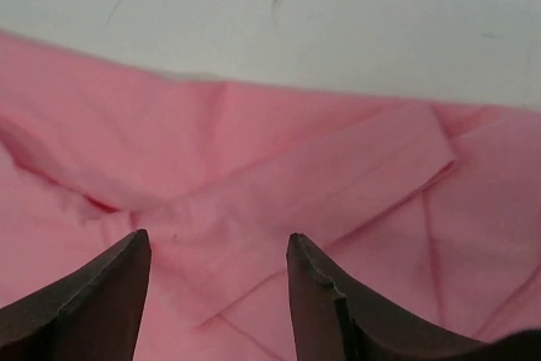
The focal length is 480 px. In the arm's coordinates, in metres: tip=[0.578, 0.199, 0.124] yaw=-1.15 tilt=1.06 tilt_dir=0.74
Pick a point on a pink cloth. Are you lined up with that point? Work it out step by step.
Pink cloth: pixel (6, 152)
Going straight down, the gripper lands at: (322, 241)
Error right in the picture ≈ -0.238 m
Error up in the picture ≈ 0.061 m
Picture right, in the arm's axes = (cos(yaw), sin(yaw)) = (cos(-1.15), sin(-1.15)) = (0.408, -0.913)
Picture up, in the arm's axes = (-sin(yaw), cos(yaw)) = (0.913, 0.408)
Move = error right · picture right + error up · picture up = -0.238 · (0.408, -0.913) + 0.061 · (0.913, 0.408) = (-0.041, 0.242) m
Goal = tip + move = (0.578, 0.199) + (-0.041, 0.242) = (0.537, 0.441) m
Length of the move = √((-0.041)² + 0.242²) = 0.245 m
Lined up (within 0.02 m)? 0.245 ≥ 0.02, so no
